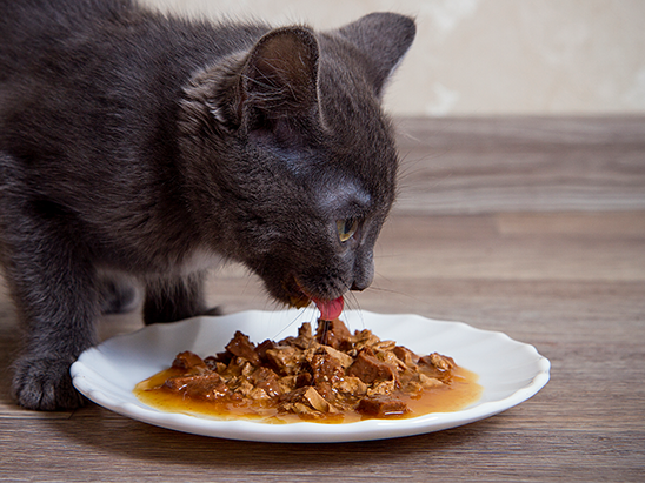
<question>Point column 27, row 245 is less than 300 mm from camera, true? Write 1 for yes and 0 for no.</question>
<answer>0</answer>
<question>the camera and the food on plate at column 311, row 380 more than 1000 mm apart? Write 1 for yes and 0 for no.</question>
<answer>0</answer>
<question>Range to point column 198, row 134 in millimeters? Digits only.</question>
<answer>456</answer>
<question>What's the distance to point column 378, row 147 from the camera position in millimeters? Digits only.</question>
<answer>449</answer>
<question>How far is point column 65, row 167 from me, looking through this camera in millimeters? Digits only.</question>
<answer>480</answer>
